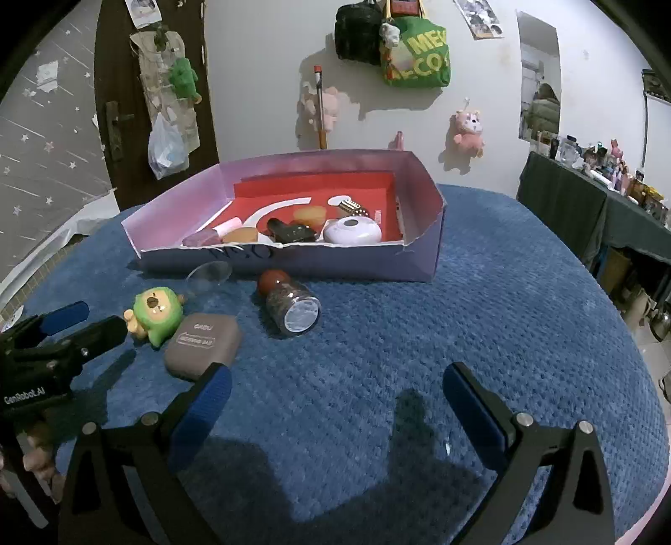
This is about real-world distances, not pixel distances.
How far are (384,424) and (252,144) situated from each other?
5.063 feet

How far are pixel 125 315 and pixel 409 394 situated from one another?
0.663ft

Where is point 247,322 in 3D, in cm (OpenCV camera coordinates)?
(-6.4, 2.3, 17.7)

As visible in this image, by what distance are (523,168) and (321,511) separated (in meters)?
1.662

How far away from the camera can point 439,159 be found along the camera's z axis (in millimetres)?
1162

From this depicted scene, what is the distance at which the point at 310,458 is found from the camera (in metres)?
0.104

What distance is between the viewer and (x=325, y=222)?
0.953 ft

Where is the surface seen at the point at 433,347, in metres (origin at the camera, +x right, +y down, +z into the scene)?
(0.060, 0.035, 0.150)

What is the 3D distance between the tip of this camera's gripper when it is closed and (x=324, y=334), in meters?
0.038

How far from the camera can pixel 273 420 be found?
0.394ft

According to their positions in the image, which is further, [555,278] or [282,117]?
[282,117]

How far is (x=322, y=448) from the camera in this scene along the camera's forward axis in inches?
4.23

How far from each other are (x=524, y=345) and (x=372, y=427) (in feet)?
0.385

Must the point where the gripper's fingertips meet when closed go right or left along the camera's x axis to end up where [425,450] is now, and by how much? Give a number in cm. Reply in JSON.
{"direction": "right", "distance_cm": 4.2}

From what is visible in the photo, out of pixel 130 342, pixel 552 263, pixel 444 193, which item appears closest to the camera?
pixel 130 342

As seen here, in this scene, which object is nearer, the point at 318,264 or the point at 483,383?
the point at 483,383

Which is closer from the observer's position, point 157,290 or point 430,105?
point 157,290

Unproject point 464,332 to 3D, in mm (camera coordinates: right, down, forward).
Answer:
(86, 28, 156)

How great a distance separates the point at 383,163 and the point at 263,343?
0.300m

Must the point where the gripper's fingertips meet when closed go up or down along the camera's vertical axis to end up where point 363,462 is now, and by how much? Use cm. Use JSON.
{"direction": "down", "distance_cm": 4.4}

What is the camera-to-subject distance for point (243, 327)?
173 mm

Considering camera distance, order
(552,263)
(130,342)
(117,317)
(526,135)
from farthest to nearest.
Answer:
1. (526,135)
2. (552,263)
3. (130,342)
4. (117,317)

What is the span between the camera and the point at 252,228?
0.825ft

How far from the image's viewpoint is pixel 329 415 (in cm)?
12.1

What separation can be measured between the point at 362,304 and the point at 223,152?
1567mm

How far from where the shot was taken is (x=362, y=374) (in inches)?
5.50

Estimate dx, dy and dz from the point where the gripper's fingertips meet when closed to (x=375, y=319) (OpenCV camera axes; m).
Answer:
(0.025, -0.017, 0.043)
